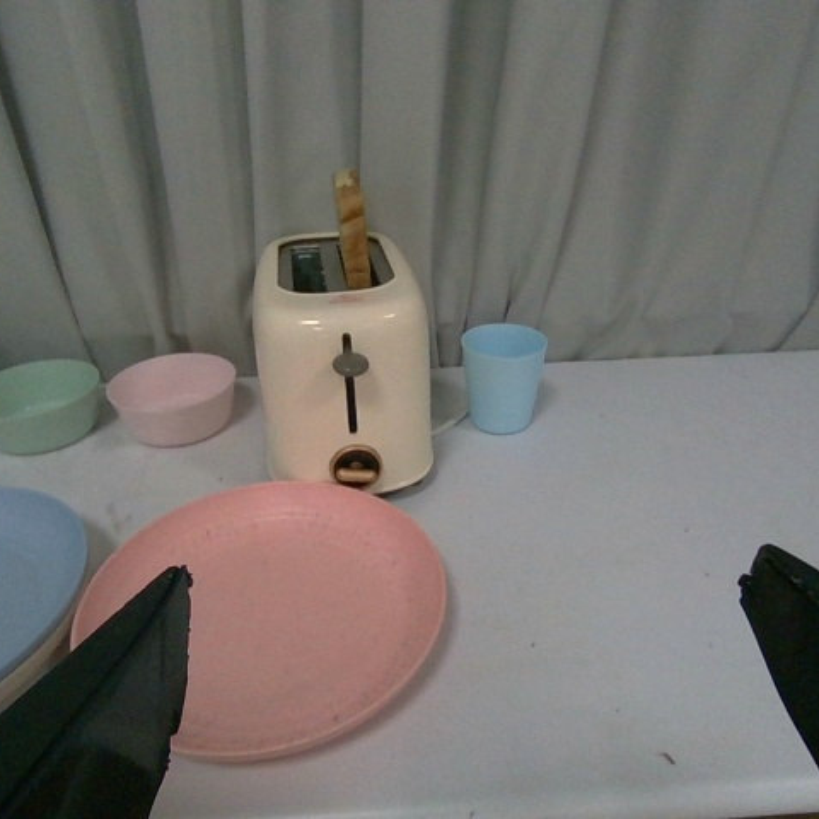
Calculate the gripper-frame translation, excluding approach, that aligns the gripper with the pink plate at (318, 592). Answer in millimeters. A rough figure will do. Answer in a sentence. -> Jog 54 mm to the left and 265 mm down.
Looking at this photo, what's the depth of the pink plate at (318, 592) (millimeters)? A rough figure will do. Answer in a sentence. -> The depth is 462 mm.
